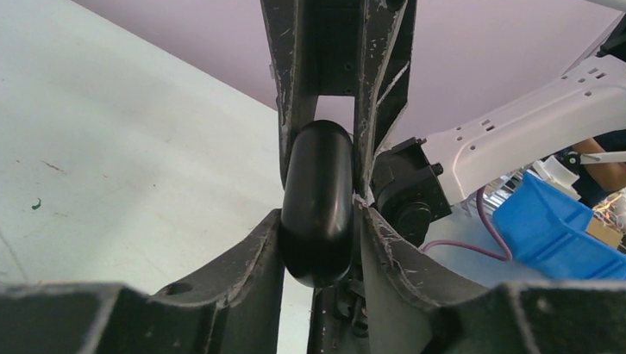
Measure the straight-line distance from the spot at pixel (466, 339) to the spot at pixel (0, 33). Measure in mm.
approx. 571 mm

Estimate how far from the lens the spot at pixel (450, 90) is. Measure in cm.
approx. 64.6 cm

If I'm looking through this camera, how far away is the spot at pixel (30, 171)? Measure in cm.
approx. 32.4 cm

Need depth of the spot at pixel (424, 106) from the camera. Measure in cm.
approx. 66.6 cm

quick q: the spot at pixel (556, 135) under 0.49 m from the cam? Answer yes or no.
yes

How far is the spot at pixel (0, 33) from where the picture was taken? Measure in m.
approx. 0.434 m

